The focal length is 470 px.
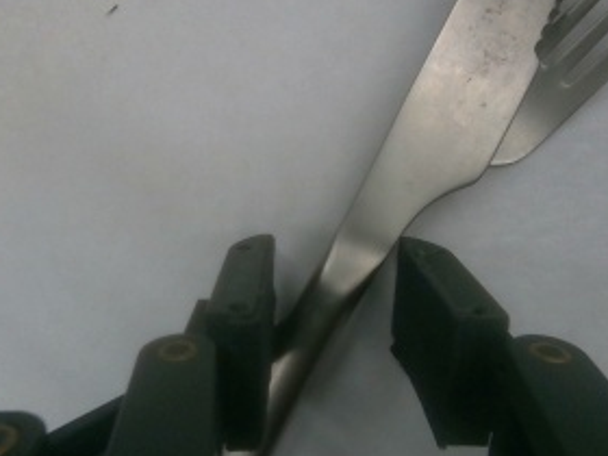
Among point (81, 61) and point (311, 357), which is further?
point (81, 61)

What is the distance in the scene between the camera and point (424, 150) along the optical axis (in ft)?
0.32

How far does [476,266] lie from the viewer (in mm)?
109

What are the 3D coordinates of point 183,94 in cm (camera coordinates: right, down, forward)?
(-2.9, -3.2, 11.3)

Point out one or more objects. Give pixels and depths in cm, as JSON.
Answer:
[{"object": "fork", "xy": [533, 122], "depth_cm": 10.6}, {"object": "steel knife", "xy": [452, 120], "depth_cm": 9.7}]

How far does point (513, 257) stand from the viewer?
10.8 centimetres

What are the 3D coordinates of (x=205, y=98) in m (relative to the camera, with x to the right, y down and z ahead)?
(-0.024, -0.031, 0.113)

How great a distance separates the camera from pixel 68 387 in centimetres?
11.8

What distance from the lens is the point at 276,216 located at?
0.11 m

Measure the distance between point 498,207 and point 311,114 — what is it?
4.8 centimetres

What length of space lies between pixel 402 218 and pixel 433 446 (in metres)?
0.06

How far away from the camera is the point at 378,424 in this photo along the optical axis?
11.2 centimetres

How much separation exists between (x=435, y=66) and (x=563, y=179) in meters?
0.04

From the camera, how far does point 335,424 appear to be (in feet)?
0.37

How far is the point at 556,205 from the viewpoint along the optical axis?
0.11m

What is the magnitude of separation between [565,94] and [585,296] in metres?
0.04
